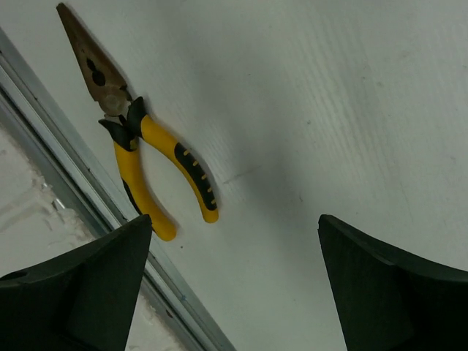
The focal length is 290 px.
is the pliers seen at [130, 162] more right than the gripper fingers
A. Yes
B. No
B.
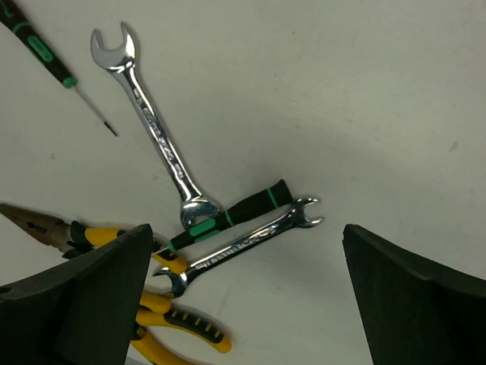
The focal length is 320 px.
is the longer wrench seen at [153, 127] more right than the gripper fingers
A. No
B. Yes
A.
